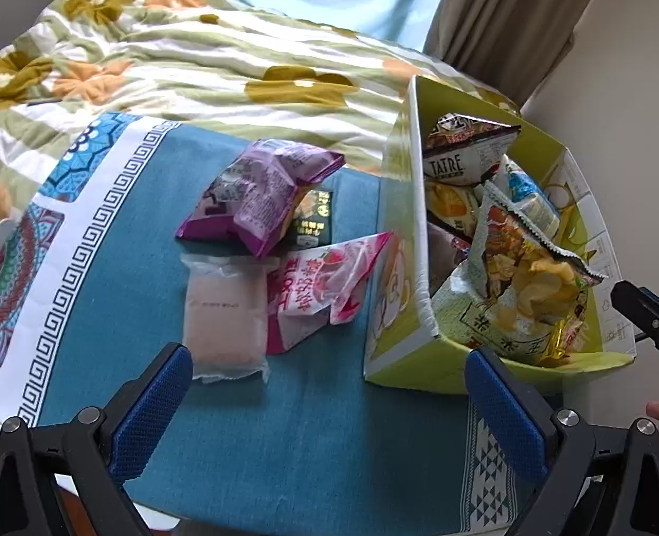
- sensor-to-yellow-green cardboard box near 402,270 distance (mm): 233
- deeper of the small dark green packet near 315,222 and the spot at 117,347: small dark green packet near 315,222
- the purple bag near 262,196 distance from lens (mm): 263
- the brown-and-white packet near 468,153 distance from lens (mm): 304
- camera depth of the pink strawberry-printed bag near 325,286 (mm): 272
